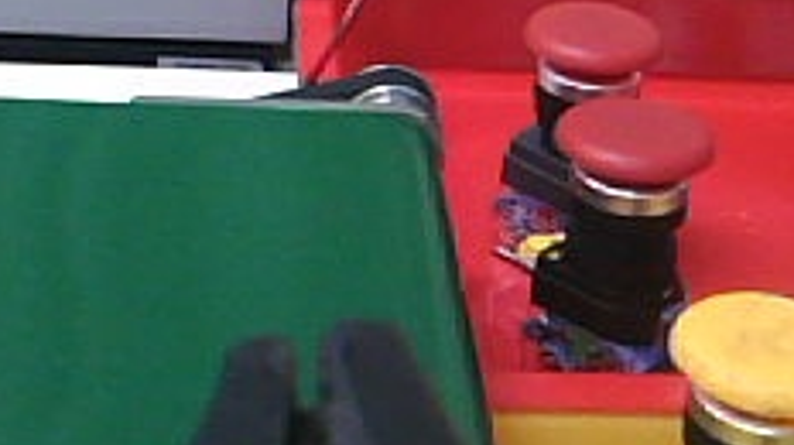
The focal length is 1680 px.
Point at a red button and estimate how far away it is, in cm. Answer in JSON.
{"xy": [631, 145], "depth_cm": 40.2}
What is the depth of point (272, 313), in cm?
34.6
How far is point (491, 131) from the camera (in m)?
0.57
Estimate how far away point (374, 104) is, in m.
0.43
